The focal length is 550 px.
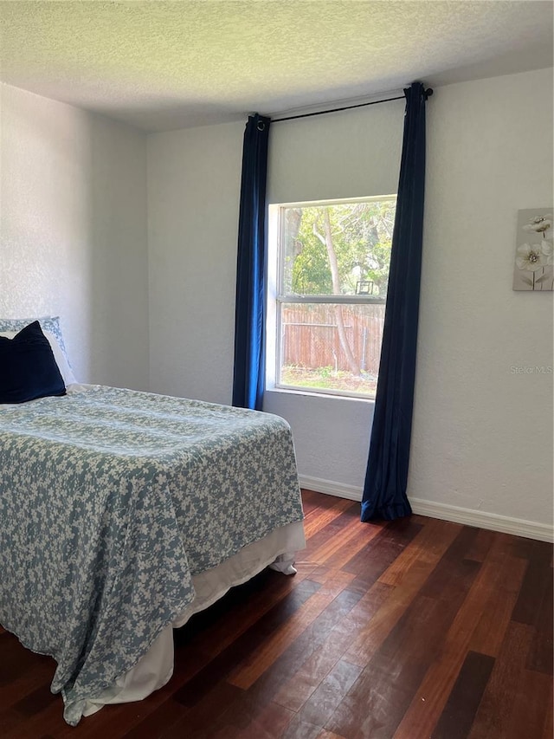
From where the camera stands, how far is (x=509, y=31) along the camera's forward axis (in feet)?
7.91

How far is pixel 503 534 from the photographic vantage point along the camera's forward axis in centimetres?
311

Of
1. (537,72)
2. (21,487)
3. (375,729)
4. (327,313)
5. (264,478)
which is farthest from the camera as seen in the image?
(327,313)

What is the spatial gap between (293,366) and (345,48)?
198 centimetres

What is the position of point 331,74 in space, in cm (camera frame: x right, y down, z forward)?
(29, -158, 296)

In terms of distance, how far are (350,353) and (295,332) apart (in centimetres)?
43

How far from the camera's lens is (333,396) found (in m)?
3.69

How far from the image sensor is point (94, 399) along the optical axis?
9.53ft

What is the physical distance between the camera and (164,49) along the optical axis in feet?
8.75

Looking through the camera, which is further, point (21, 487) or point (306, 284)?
point (306, 284)

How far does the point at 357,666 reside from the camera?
1.97 meters

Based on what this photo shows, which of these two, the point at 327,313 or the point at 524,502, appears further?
the point at 327,313

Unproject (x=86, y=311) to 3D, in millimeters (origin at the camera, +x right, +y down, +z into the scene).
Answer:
(-1316, -402, 3814)

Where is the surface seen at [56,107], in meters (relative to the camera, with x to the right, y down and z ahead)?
(-1.39, -1.65, 3.48)

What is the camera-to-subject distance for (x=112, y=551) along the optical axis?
1.74m

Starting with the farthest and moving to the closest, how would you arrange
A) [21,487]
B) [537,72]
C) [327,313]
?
[327,313] → [537,72] → [21,487]

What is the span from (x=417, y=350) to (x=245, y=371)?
3.75 ft

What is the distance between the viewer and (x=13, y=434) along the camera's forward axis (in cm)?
214

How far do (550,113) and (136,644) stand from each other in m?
3.06

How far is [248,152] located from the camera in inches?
144

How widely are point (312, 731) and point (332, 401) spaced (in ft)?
7.15

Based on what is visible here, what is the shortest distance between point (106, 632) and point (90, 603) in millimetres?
106

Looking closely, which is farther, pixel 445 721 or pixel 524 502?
pixel 524 502
